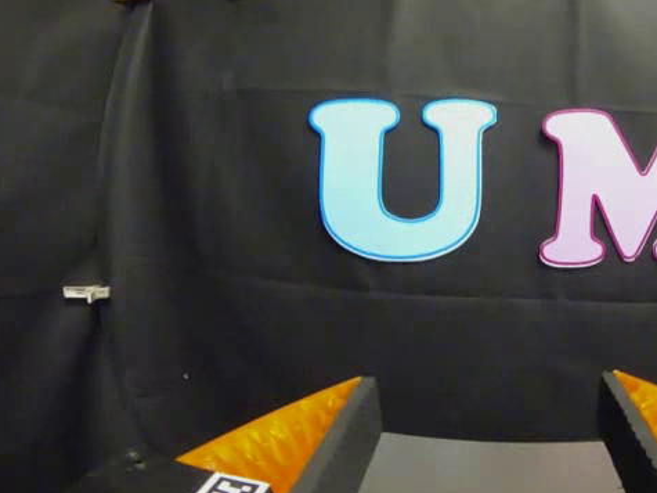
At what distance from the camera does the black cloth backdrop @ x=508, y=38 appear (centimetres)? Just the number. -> 66.9
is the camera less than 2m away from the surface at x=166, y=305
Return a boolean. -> True
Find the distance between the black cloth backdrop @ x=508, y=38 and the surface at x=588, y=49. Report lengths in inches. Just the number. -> 6.1
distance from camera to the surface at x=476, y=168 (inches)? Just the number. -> 28.4
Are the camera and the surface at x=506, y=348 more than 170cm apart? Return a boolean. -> False
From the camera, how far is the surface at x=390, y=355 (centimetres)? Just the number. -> 82.1
